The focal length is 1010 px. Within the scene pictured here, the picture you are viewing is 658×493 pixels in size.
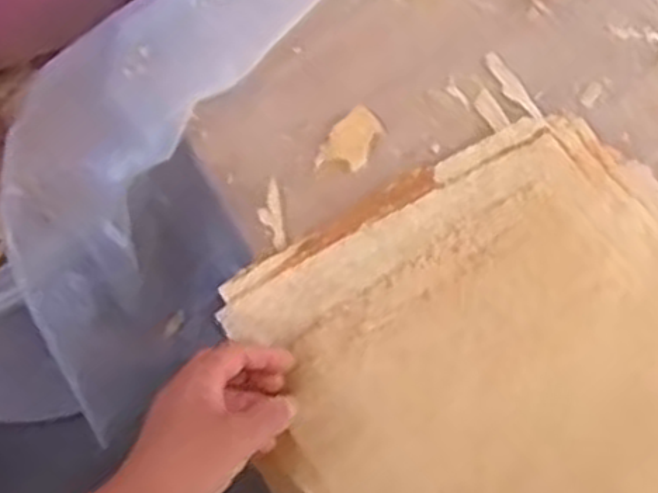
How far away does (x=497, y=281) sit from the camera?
26.16 inches

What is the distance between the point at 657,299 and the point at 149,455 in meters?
0.334

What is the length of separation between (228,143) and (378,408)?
0.226 meters

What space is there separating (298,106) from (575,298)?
24.5 cm

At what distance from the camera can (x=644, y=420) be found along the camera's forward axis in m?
0.613

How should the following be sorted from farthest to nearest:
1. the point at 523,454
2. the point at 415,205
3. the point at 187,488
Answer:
the point at 415,205 > the point at 523,454 > the point at 187,488

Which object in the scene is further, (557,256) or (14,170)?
(14,170)

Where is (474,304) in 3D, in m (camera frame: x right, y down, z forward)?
(0.095, 0.037, 0.659)

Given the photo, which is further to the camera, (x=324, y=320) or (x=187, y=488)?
(x=324, y=320)

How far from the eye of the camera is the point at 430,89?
0.744 m

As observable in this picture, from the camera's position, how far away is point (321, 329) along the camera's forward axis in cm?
66.5

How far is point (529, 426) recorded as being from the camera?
2.038 feet

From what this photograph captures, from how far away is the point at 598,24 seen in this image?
762 mm

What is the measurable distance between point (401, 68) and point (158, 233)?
0.226 meters

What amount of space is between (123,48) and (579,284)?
38.2 centimetres

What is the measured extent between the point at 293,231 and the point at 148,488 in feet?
0.794

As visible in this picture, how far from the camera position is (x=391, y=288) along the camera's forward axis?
67.4 centimetres

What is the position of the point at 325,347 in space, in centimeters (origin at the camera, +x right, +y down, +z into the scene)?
(-0.2, 6.6, 65.9)

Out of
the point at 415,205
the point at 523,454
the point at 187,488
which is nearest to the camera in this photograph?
the point at 187,488

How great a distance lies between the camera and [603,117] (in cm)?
72.9

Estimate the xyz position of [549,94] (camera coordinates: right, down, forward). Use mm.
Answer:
(162, -112, 743)

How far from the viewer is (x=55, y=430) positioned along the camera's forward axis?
1148mm

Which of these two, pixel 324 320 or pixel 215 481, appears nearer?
pixel 215 481
